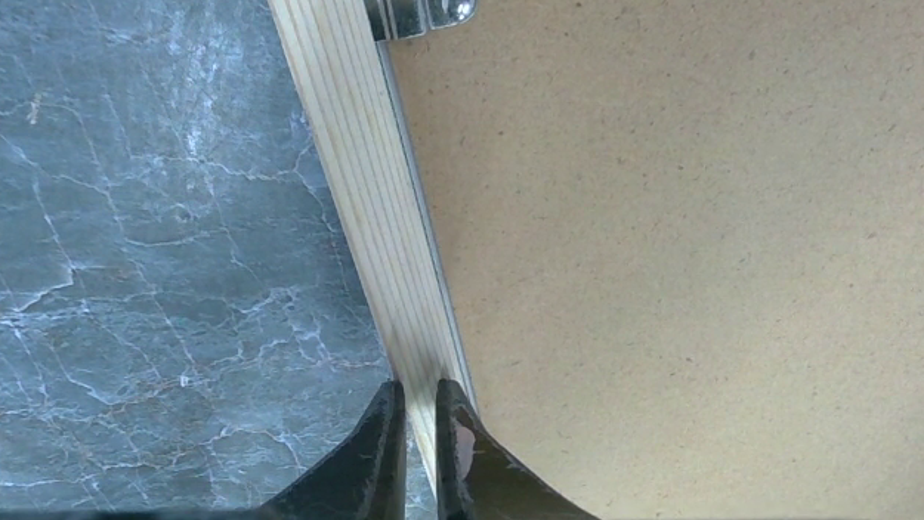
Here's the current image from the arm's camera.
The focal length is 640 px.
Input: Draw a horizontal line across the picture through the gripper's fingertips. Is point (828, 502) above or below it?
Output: Below
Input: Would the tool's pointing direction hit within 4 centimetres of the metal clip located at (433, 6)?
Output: No
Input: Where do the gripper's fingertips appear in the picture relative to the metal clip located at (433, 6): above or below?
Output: Below
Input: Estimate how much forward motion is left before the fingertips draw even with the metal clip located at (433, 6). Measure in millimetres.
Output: 39
